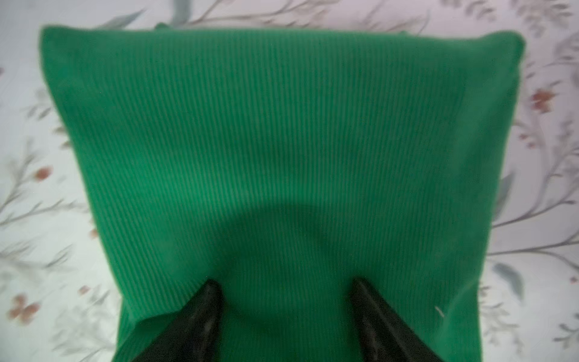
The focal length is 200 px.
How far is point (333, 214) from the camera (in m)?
0.087
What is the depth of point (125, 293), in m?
0.080
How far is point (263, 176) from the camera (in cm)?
8.2
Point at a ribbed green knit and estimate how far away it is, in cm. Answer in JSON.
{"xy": [290, 161], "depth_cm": 8.2}
